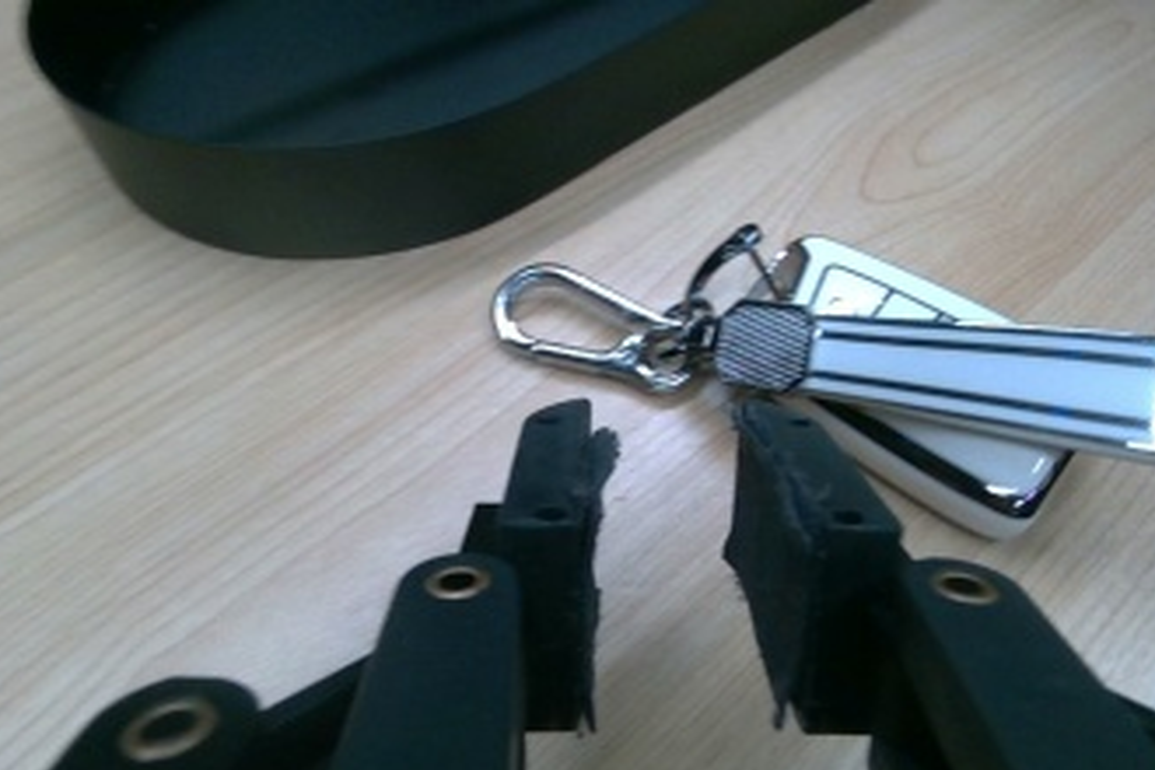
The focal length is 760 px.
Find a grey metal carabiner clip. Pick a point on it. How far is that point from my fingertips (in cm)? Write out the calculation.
Where the fingertips would meet: at (656, 470), depth ≈ 11.4 cm
Grey metal carabiner clip: at (649, 358), depth ≈ 15.6 cm
Forward = object depth - fingertip depth = 15.6 - 11.4 = 4.2 cm
Right of the fingertips ≈ 0.2 cm
Down from the fingertips ≈ -2.0 cm
Straight-line distance = sqrt(forward^2 + right^2 + down^2) = sqrt(4.2^2 + 0.2^2 + (-2.0)^2) = 4.7 cm
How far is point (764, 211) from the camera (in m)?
0.185
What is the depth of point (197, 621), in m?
0.131
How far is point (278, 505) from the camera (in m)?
0.143
